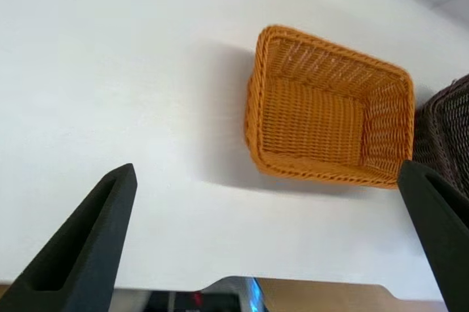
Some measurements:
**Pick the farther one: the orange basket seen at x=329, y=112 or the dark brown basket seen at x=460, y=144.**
The dark brown basket.

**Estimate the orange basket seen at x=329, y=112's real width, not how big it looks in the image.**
19.6 cm.

